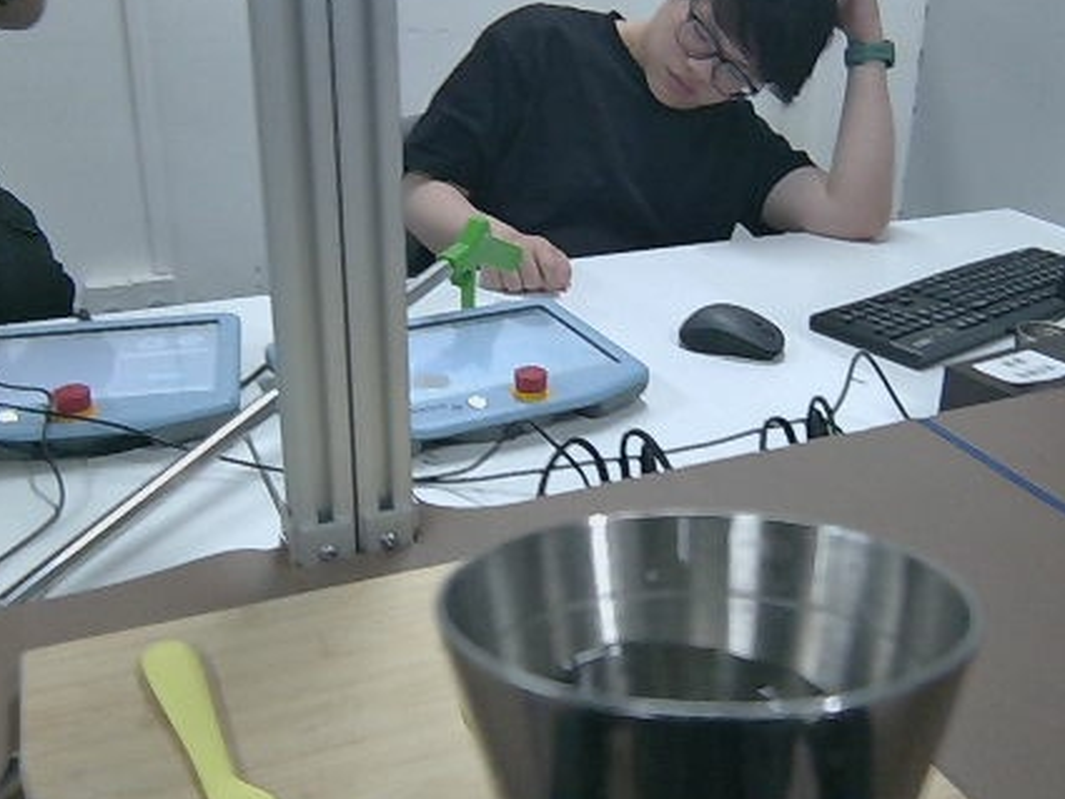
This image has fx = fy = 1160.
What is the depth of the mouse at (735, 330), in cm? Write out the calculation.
True size ≈ 10.0 cm
Endpoints: (683, 324), (782, 336)
Size in pixels = sqrt((782 - 683)^2 + (336 - 324)^2) = 100 px
Depth = focal length * true size / size in pixels = 1160 * 10.0 / 100 = 116.0 cm
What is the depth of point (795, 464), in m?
0.728
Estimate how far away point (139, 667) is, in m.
0.492
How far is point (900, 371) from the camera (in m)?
1.142
